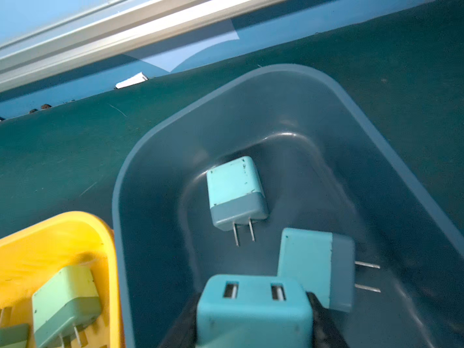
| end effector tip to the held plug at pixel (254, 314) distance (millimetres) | 25 |
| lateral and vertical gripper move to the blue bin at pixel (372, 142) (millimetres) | right by 62, up by 55 |
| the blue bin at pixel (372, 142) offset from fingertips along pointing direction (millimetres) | 51 |
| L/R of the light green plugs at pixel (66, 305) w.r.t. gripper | left |
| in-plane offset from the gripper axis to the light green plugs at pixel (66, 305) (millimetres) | left by 146, down by 68 |
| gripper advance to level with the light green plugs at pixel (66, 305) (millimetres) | 52 |
